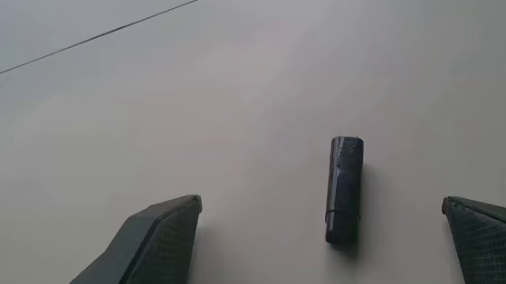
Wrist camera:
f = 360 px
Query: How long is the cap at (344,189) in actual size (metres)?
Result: 0.031 m
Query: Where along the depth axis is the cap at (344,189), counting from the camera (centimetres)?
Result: 9.7 cm
